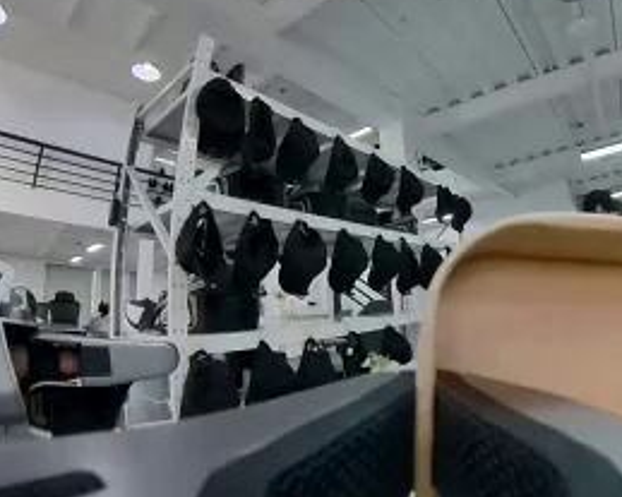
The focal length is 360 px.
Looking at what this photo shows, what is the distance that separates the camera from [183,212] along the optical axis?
1.061m

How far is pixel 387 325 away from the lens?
5.276 feet

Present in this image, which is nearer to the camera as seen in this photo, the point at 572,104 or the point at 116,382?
the point at 116,382

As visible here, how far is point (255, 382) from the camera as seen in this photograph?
1.090 metres

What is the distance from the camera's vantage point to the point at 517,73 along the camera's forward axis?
8.031 ft

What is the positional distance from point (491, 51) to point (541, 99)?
28.29 inches

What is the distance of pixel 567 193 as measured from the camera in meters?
4.171

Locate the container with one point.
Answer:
(611, 337)

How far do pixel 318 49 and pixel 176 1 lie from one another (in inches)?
40.75

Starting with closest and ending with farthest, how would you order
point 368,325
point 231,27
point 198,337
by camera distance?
point 198,337 < point 368,325 < point 231,27

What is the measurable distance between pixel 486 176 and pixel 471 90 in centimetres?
181.6

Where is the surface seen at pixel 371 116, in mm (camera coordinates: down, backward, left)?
(-1081, -2823, -459)

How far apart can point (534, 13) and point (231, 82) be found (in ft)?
6.837

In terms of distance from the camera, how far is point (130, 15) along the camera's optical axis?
238.8 cm

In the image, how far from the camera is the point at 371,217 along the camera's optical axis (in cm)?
207.5

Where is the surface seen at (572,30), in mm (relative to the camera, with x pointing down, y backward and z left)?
(-1308, -1521, -1496)

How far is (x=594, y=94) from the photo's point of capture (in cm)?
224.2

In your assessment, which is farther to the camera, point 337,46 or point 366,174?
point 337,46
